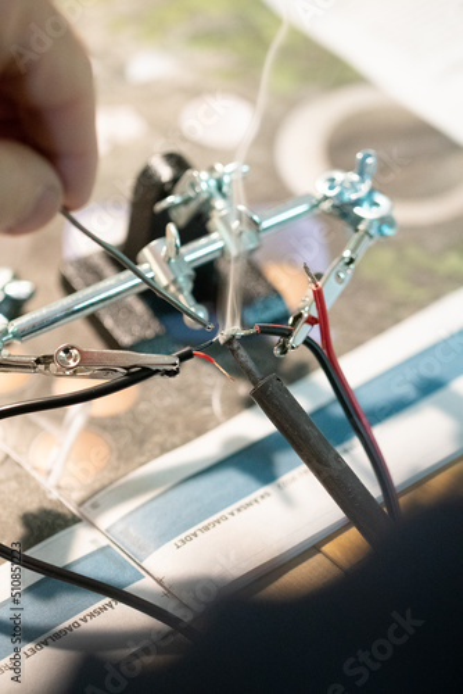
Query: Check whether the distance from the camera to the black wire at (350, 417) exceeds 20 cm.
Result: yes
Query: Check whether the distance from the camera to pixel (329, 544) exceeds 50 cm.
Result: no
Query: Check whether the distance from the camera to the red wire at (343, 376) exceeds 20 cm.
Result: yes
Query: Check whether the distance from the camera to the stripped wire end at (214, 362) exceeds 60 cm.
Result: no
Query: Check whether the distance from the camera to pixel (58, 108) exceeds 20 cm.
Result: yes
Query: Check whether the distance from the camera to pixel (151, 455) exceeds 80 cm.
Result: no
